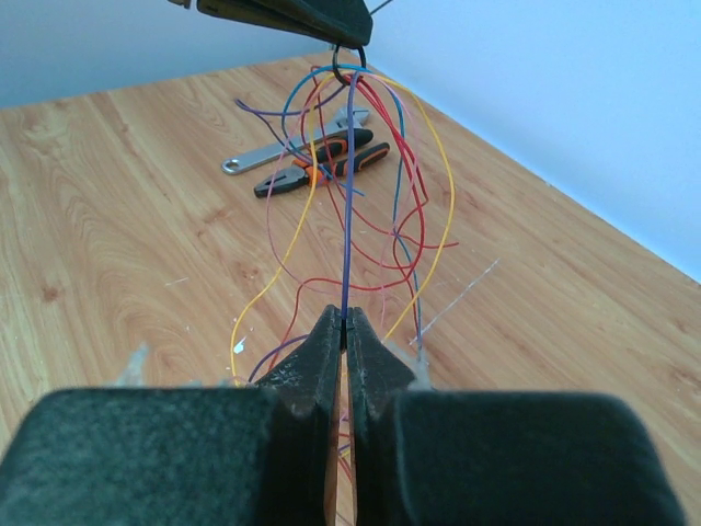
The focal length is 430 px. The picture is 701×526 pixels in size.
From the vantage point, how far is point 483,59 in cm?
63.4

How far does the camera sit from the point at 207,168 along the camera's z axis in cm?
51.9

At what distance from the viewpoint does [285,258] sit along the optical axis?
1.424ft

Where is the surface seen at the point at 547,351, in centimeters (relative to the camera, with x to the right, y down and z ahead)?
(18.8, 8.5, 39.8)

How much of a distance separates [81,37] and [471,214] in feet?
1.916

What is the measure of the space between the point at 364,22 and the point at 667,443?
0.399 metres

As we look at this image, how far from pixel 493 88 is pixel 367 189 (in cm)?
28.1

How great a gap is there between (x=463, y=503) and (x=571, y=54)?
638 millimetres

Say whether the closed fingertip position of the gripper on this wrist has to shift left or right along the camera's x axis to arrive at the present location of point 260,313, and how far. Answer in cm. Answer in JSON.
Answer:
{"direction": "left", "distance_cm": 7.2}

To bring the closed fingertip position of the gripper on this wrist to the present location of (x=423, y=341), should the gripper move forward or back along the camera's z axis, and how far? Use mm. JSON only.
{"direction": "forward", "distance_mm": 239}

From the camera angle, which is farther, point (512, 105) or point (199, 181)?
point (512, 105)

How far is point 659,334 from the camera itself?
1.411ft

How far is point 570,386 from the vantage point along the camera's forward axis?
37.5 centimetres

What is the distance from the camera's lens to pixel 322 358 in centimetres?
9.5

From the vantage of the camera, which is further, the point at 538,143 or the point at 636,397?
the point at 538,143

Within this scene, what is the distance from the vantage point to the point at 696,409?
0.376 m

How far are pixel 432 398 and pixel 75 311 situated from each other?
0.408 meters

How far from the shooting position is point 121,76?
2.104 feet

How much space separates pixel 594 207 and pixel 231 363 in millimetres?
520

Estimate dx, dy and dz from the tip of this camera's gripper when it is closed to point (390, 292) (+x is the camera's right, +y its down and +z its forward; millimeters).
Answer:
(49, 12, 274)

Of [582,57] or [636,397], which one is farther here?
[582,57]

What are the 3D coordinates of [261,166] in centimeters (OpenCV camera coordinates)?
(-10.8, -11.8, 53.4)

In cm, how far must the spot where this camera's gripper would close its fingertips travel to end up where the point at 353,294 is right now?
26.6

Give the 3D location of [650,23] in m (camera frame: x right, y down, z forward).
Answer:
(0.330, -0.258, 0.460)

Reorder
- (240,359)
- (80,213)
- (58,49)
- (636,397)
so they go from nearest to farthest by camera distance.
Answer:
(240,359) → (636,397) → (80,213) → (58,49)

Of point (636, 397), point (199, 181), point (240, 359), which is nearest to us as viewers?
point (240, 359)

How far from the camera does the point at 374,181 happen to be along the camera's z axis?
1.783 feet
